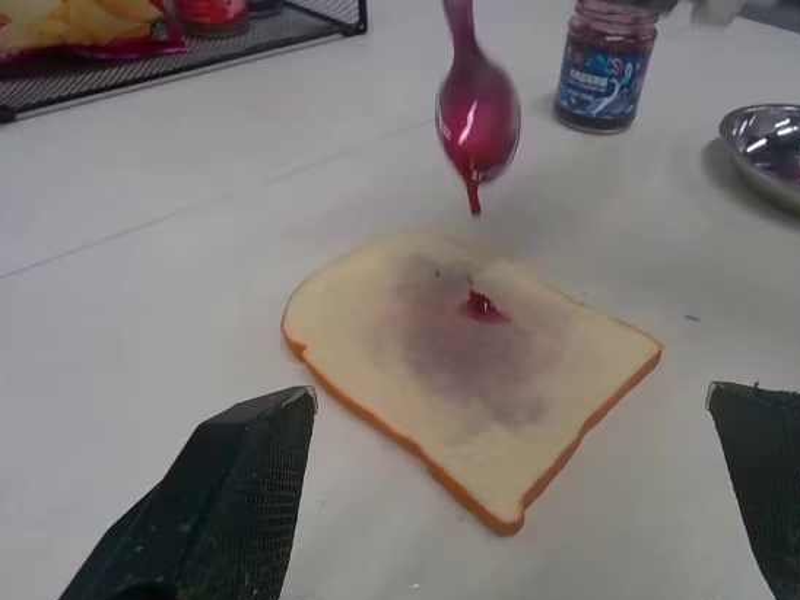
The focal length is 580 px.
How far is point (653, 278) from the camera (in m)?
0.282
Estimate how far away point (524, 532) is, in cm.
18.4
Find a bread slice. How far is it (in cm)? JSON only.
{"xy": [482, 368], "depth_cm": 21.5}
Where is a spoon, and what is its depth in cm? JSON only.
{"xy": [478, 102], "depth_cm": 17.1}
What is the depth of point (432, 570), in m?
0.173
